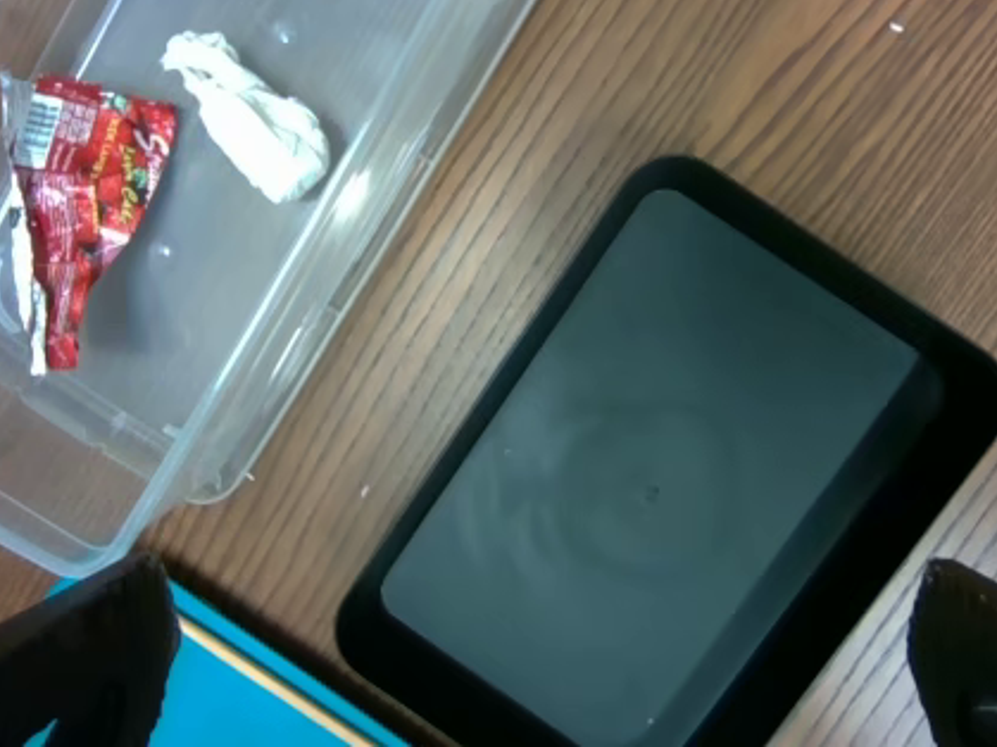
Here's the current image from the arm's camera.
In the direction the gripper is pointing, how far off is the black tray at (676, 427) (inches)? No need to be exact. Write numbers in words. nine inches
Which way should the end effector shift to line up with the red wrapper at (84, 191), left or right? left
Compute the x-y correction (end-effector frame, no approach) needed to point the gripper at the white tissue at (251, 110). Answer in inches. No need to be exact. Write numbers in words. left five inches, up one inch
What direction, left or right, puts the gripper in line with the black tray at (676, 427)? right
